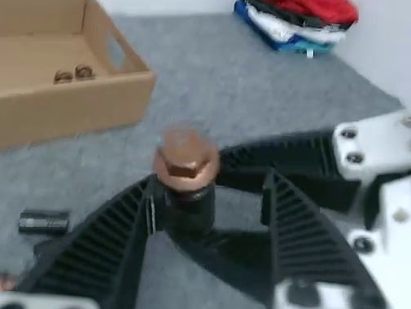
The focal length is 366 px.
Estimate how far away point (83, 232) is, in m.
0.098
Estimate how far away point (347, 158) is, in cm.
13.9
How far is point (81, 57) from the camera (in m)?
0.461
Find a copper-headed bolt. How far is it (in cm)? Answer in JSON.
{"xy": [186, 155], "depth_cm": 12.1}
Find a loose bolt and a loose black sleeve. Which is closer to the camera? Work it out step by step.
Loose bolt: pixel (0, 281), depth ≈ 23.6 cm
Loose black sleeve: pixel (44, 222), depth ≈ 27.8 cm
Depths: 23.6 < 27.8
Answer: loose bolt
